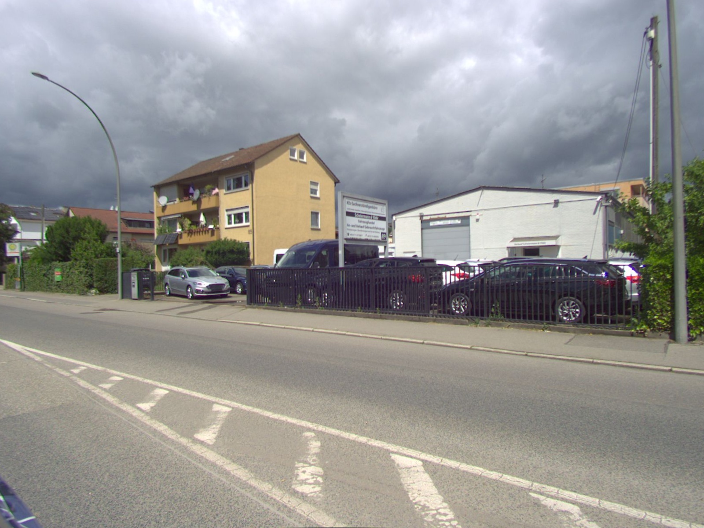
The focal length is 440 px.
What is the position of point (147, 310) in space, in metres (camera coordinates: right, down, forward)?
(-8.01, 1.76, 16.92)

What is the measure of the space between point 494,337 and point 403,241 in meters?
26.6

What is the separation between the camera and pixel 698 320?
317 inches

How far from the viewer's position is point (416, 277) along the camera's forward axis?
475 inches

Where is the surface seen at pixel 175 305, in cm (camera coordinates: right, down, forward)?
(-739, 169, 1813)

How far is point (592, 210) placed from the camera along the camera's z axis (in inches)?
1083

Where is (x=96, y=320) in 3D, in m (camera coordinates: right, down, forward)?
(-8.00, 1.72, 13.51)

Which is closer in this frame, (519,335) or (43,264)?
(519,335)

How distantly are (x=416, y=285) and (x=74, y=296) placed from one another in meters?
22.2

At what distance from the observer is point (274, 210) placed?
34.9 metres

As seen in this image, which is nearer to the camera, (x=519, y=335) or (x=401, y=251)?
(x=519, y=335)

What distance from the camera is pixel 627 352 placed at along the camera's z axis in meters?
7.49

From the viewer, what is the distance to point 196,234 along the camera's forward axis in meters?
37.5

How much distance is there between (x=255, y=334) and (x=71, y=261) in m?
20.5

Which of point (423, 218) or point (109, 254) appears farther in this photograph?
point (423, 218)

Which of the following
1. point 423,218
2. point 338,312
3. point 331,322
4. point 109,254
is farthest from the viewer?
point 423,218

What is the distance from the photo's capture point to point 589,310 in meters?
9.93

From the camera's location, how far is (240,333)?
1036 centimetres

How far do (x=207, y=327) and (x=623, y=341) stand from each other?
31.3 feet

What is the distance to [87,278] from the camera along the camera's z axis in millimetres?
24323

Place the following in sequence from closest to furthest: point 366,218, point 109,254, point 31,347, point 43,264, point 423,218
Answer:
point 31,347 < point 366,218 < point 109,254 < point 43,264 < point 423,218

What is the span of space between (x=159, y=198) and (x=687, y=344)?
139 feet

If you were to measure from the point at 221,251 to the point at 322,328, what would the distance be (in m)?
22.2
